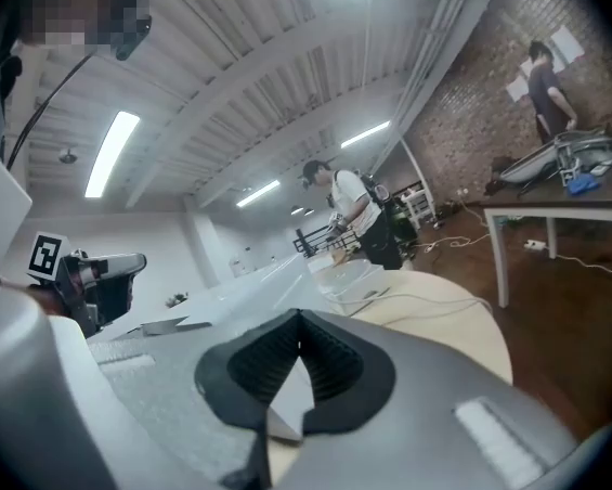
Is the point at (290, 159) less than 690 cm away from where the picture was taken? Yes
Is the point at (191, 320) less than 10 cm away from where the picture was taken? No
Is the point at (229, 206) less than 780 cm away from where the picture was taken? Yes
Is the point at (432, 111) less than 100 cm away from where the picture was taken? No
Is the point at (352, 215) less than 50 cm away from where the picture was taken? No
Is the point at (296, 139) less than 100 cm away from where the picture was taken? No
